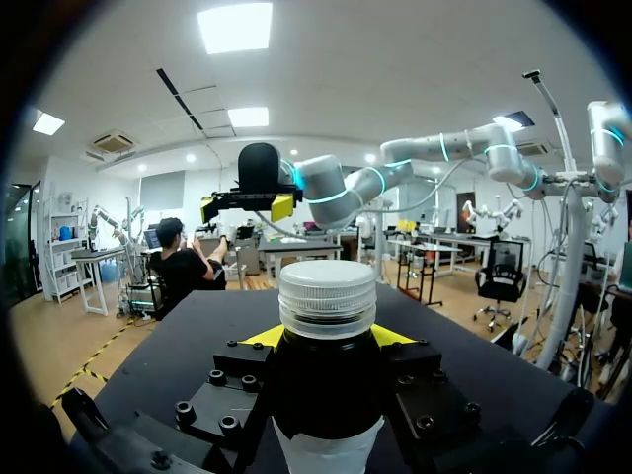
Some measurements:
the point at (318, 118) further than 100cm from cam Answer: Yes
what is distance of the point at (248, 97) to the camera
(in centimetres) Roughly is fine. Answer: Close to 176cm.
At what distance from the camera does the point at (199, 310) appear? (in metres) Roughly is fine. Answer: Somewhere near 0.48m.
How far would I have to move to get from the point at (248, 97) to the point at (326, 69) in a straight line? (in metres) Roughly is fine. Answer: About 0.91m.
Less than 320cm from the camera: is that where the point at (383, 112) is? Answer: Yes
